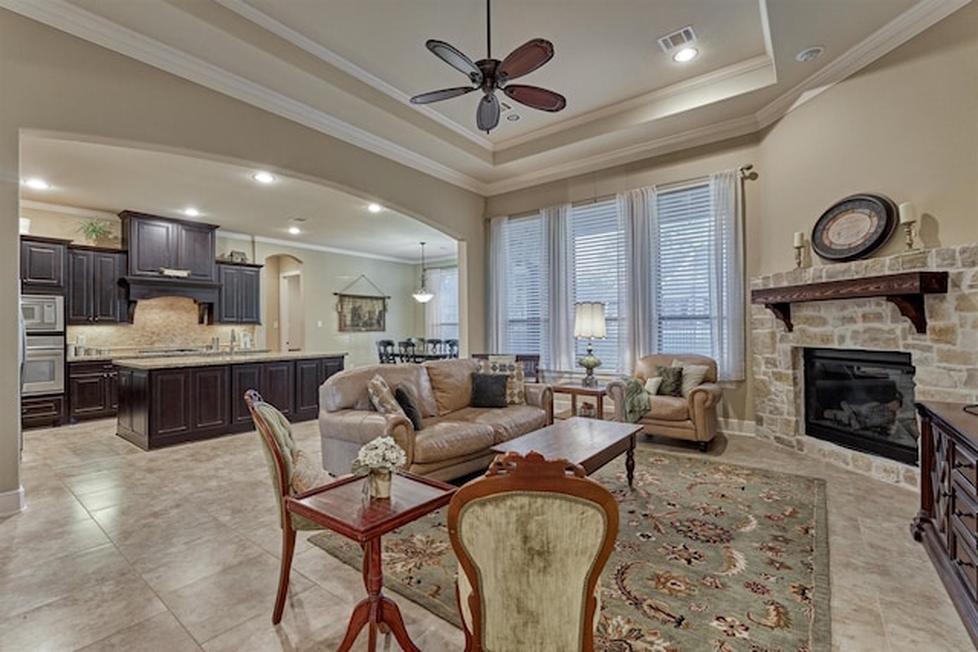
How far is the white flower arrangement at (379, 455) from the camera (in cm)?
173.5
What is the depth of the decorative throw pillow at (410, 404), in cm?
354.9
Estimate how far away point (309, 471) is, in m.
2.13
